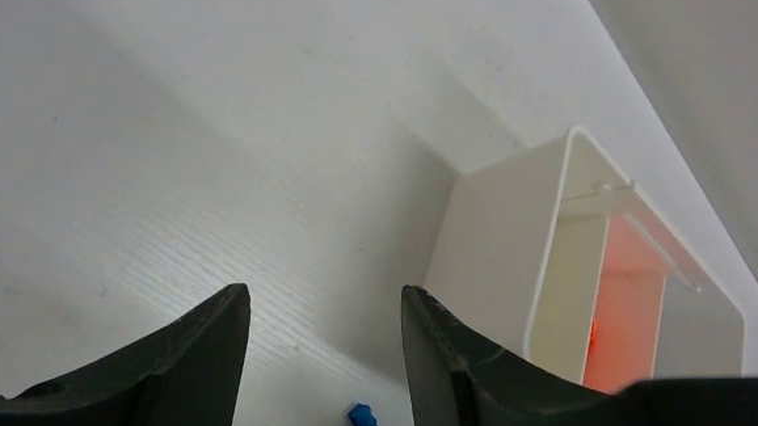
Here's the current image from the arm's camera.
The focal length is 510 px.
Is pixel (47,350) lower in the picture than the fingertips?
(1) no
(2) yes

2

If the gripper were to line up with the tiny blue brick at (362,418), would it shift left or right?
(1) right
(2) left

1

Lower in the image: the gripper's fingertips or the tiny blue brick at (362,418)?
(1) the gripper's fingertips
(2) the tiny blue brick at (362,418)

2

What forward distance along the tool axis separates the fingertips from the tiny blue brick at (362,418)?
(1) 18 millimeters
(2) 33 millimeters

1

